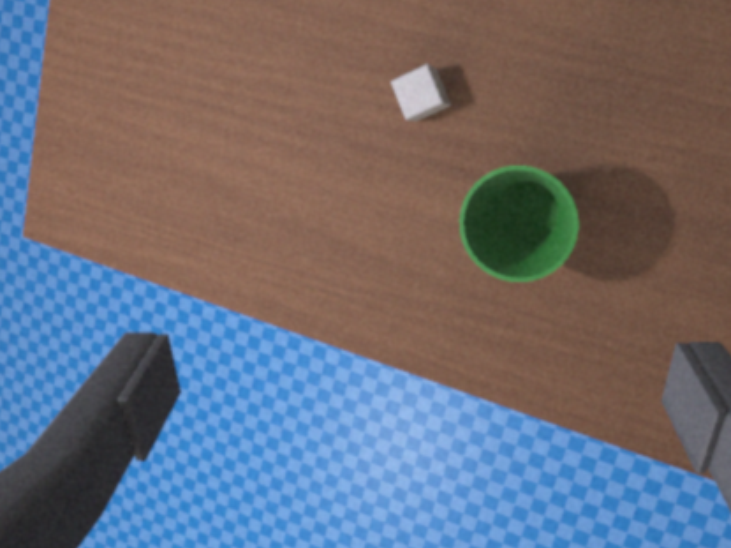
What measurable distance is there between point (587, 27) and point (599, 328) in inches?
9.00

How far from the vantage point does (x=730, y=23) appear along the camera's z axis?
388mm

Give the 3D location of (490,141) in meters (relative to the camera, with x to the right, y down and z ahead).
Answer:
(0.098, -0.104, 0.461)

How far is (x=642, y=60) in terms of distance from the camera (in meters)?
0.412

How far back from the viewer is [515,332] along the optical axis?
0.486 m

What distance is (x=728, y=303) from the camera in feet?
1.402

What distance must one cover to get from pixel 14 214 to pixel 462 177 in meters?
1.717

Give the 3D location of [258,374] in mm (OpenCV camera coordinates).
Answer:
(-279, 260, 1637)

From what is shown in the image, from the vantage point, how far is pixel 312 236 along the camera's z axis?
0.529m

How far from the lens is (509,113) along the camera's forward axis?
1.480 feet

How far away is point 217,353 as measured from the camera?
1.667 meters

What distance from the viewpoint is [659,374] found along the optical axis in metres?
0.454

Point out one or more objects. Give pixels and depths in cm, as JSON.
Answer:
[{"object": "cup", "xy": [518, 224], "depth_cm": 46.3}, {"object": "cube", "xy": [420, 92], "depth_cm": 44.0}]
